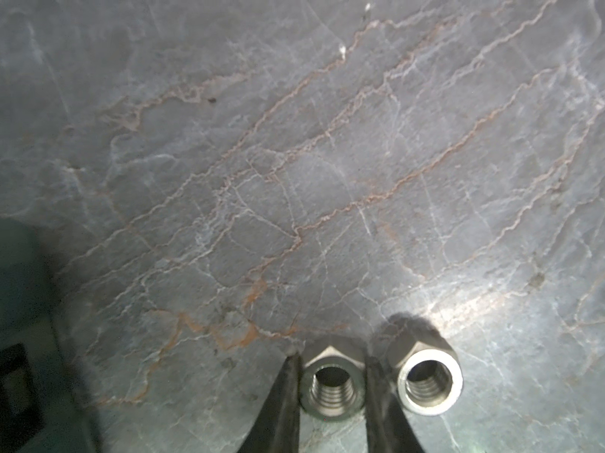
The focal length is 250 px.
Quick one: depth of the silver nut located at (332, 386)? ~98 millimeters.
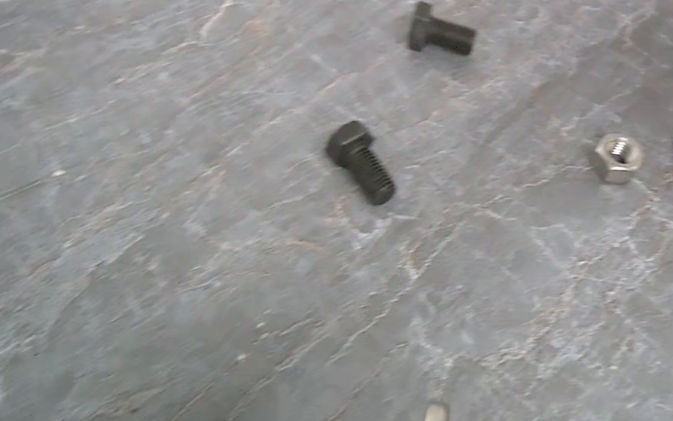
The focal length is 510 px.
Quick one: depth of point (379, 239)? ~259 millimeters.
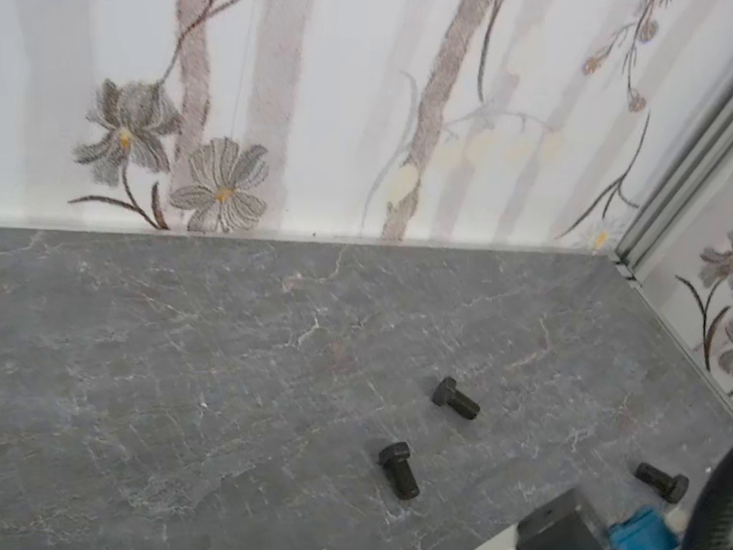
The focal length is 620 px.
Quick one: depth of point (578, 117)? ~776 millimeters.
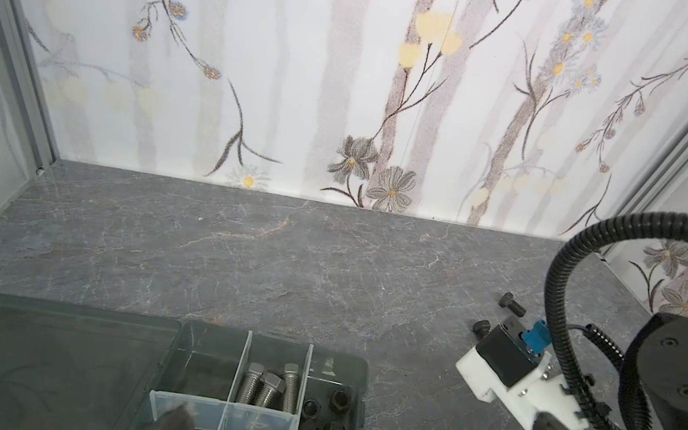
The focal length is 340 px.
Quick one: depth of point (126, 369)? ~353 millimeters.
